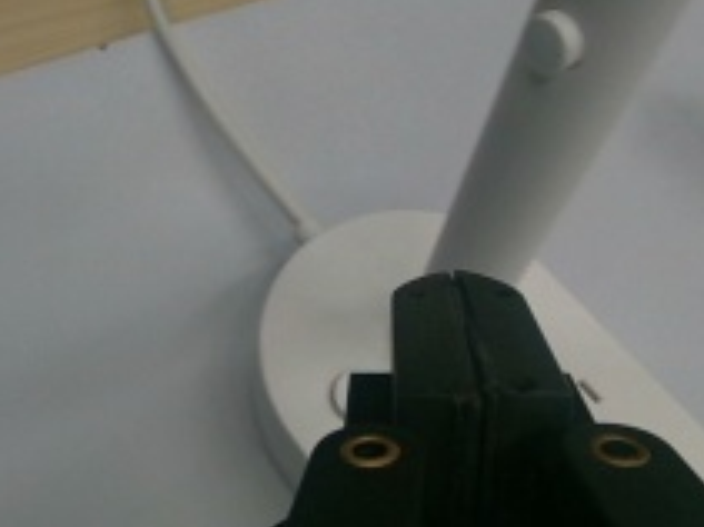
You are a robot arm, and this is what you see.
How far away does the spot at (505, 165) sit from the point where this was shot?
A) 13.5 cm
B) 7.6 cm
A
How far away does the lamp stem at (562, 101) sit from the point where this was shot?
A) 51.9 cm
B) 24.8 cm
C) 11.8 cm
C
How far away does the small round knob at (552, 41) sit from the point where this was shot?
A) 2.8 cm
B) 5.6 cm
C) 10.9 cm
C
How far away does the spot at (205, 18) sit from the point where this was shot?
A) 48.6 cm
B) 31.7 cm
B
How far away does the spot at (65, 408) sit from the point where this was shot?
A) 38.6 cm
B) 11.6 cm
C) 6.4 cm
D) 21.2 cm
D
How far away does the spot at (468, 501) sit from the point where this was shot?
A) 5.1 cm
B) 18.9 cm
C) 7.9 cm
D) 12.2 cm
C
